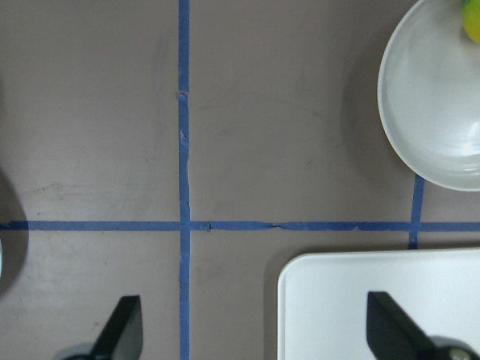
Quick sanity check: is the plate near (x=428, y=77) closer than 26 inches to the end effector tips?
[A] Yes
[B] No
A

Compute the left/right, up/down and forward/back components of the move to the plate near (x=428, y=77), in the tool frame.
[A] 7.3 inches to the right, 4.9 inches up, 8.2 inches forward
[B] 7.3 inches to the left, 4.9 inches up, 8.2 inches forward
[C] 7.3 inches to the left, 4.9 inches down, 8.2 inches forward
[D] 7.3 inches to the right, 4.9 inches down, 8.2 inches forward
A

